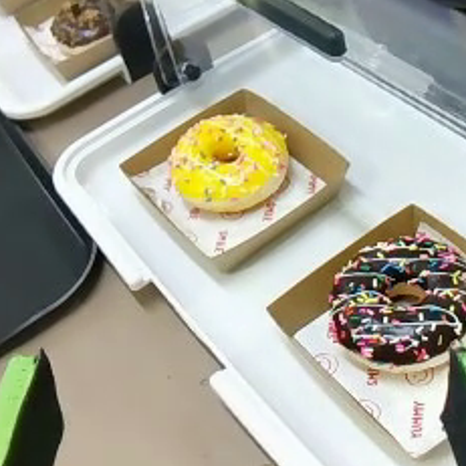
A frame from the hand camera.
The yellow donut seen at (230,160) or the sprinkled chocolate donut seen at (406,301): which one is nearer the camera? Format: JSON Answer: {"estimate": "sprinkled chocolate donut"}
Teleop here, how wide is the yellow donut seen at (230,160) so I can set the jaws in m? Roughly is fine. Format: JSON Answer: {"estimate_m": 0.09}
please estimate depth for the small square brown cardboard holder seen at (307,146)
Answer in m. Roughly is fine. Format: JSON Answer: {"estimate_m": 0.57}
